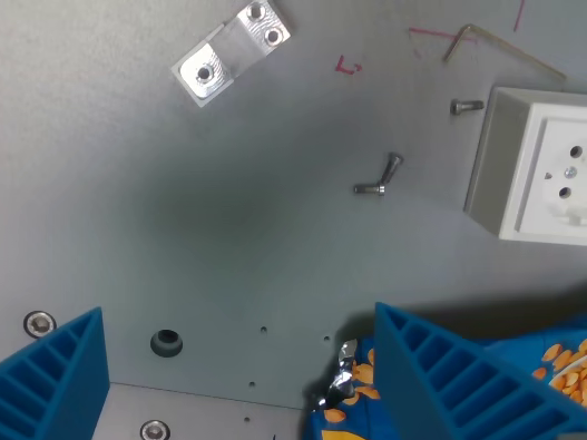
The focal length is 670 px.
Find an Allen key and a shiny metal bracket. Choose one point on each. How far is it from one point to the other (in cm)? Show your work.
Allen key: pixel (505, 44), depth ≈ 28.9 cm
Shiny metal bracket: pixel (231, 50), depth ≈ 27.4 cm
Gap across the image ≈ 11.6 cm
Depth gap = 28.9 − 27.4 = 1.5 cm
Total distance = √(gap across the image² + depth gap²) = √(11.6² + 1.5²) = 11.7 cm
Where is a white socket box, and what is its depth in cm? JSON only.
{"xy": [537, 167], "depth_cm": 26.9}
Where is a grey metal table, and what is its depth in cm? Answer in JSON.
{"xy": [231, 223], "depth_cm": 31.8}
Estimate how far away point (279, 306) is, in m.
0.337
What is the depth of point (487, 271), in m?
0.331
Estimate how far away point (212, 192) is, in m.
0.312
